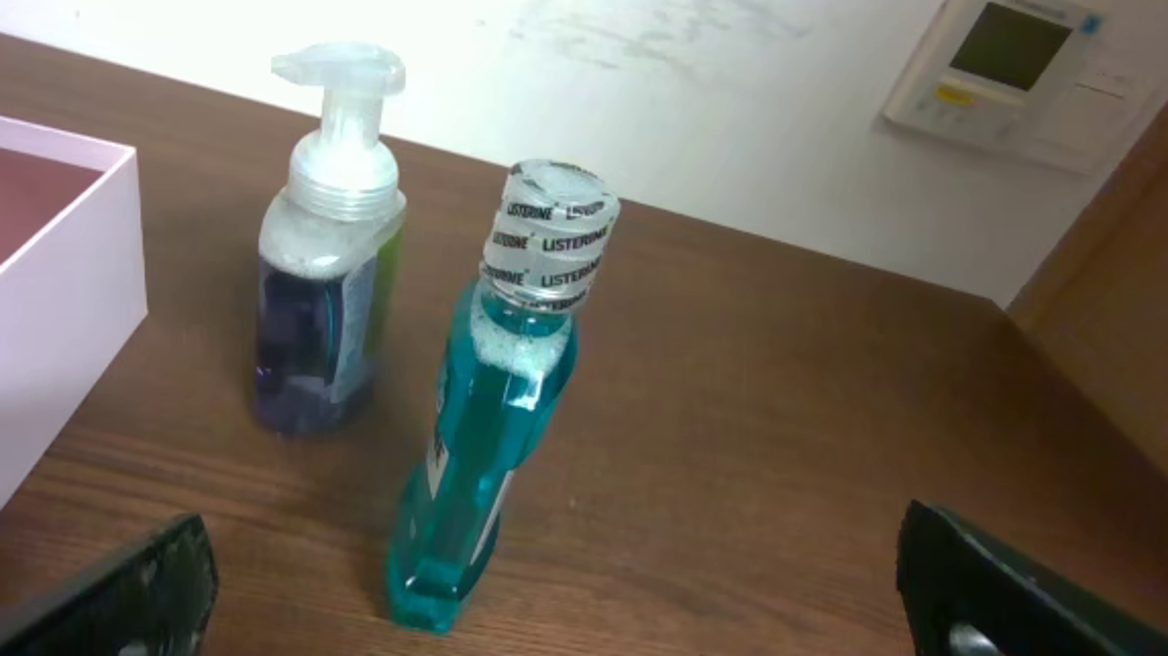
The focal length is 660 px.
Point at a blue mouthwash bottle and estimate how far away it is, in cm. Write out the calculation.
Position in the image: (510, 347)
Opposite edges: (438, 381), (552, 413)
Size in the image = √((552 − 438)² + (413 − 381)²) = 118 px
True size ≈ 3.6 cm
Distance from the camera = focal length × true size ÷ size in the image = 660 × 3.6 ÷ 118 = 20.1 cm
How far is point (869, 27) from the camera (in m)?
0.547
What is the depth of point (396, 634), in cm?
24.5
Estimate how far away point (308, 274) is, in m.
0.252
